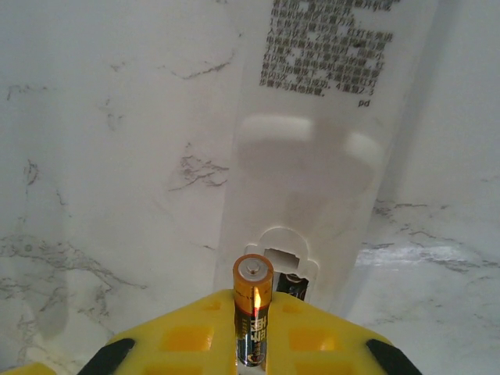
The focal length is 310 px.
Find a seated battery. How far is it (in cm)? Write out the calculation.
Position in the image: (292, 286)
Edge pixels: (278, 280), (306, 290)
Size in pixels = sqrt((306 - 278)^2 + (290 - 280)^2) = 30 px
Actual size ≈ 1.0 cm
Distance = focal length * actual size / size in pixels = 310 * 1.0 / 30 = 10.3 cm
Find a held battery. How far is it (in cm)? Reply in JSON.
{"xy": [252, 317], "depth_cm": 8.5}
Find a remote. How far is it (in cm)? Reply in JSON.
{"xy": [327, 156], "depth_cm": 9.0}
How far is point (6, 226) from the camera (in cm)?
16.4
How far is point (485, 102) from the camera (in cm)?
9.2
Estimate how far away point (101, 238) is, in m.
0.149
